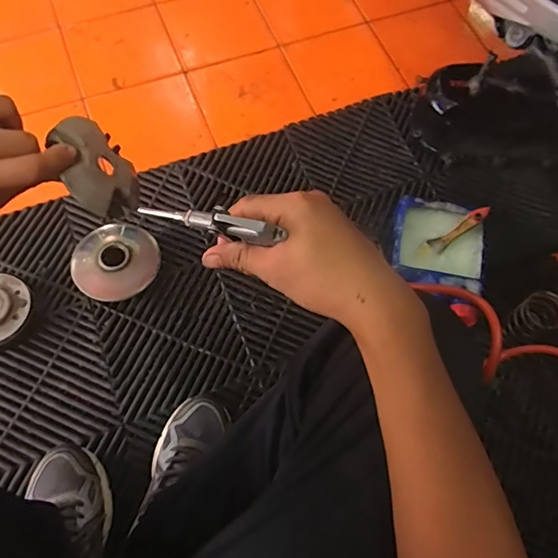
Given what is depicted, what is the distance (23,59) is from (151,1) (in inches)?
11.13

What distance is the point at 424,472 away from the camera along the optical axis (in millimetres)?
293

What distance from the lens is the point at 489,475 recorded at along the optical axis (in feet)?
0.96

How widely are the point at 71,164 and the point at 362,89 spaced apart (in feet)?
2.23

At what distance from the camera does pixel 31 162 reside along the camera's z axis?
0.33m

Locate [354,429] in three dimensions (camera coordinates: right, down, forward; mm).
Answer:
(56, 112, 354)

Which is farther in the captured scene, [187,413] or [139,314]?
[139,314]

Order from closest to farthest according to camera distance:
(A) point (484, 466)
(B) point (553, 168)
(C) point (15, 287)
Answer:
(A) point (484, 466) → (C) point (15, 287) → (B) point (553, 168)

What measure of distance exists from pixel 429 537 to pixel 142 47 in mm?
959

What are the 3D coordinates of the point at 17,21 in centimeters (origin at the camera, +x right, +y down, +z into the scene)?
(-52.7, -51.7, 96.2)

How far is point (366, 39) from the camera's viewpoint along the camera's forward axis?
954 millimetres

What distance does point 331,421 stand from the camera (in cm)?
36.4

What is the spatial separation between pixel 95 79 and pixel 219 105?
0.24 metres

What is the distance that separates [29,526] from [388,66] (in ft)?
3.01

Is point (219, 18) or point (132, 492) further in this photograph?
point (219, 18)

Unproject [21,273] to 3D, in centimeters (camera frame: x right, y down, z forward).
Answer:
(-41.0, -0.8, 76.0)

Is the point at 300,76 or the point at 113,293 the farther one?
the point at 300,76

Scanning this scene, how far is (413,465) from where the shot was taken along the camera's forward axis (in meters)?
0.30

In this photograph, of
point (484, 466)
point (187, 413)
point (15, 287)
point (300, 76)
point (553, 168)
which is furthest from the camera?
point (300, 76)

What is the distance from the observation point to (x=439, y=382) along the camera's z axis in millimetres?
299

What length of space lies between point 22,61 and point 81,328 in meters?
0.59

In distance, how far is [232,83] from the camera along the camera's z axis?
0.91 metres

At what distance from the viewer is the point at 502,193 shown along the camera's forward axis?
815 millimetres
